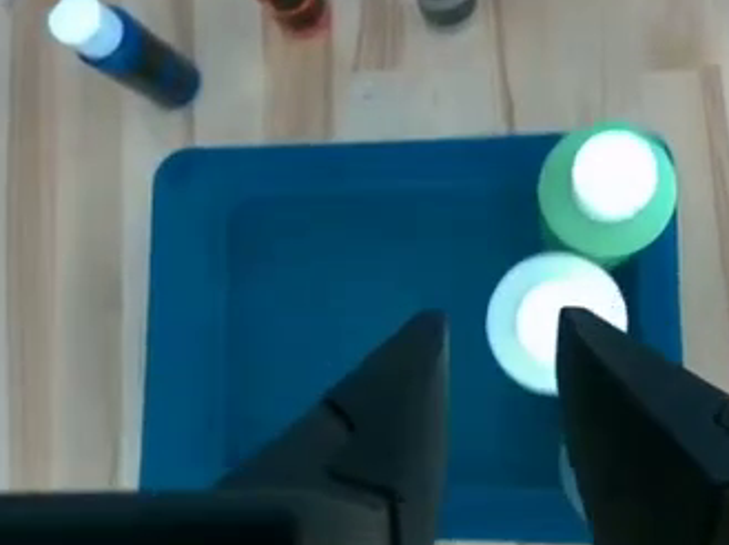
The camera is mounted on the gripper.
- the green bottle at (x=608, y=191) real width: 49 millimeters.
